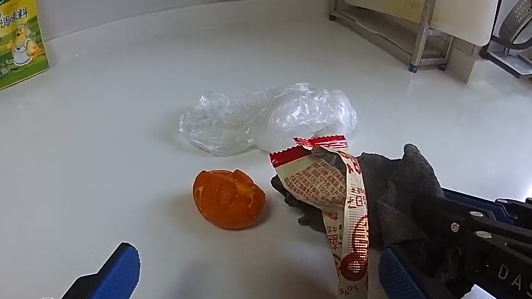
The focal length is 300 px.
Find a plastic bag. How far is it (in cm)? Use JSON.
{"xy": [270, 119], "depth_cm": 20.2}
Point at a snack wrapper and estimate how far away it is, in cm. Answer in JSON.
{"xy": [350, 227], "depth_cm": 11.3}
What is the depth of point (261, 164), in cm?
22.2
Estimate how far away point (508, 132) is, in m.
0.272
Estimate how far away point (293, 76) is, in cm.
32.3
